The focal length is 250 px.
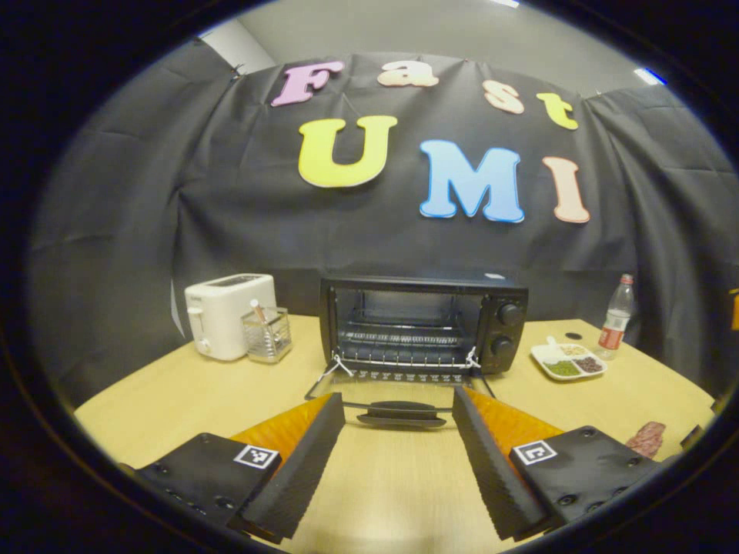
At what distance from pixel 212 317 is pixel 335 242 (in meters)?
0.453

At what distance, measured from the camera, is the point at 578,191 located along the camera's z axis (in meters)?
0.661

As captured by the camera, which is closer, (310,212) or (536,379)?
(536,379)

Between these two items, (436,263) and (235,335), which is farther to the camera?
(436,263)

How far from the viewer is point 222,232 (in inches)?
30.29

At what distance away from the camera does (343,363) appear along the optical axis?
1.508 feet

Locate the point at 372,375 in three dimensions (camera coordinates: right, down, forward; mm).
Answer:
(4, 215, 441)

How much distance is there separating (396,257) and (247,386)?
1.891 ft

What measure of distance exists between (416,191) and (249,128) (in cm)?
75.2

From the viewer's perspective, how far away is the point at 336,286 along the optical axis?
41.6 cm

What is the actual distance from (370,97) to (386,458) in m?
1.155

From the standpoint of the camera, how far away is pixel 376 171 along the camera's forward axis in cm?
72.2

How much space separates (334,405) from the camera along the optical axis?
0.417ft

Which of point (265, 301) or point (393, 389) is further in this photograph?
point (265, 301)

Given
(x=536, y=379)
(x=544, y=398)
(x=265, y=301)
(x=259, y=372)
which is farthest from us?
(x=265, y=301)

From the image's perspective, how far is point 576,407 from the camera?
24.4cm

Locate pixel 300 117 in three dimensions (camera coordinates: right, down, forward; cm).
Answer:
(-28.2, -69.4, 73.2)

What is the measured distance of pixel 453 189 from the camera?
0.723 meters

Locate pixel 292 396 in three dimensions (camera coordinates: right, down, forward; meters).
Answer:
(-0.138, 0.232, 0.364)

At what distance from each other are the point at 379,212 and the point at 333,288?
41.9 cm

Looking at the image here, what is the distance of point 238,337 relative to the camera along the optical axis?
1.534 feet

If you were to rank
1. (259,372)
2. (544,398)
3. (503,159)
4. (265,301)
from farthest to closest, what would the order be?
1. (503,159)
2. (265,301)
3. (259,372)
4. (544,398)

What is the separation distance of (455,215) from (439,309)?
1.157 ft
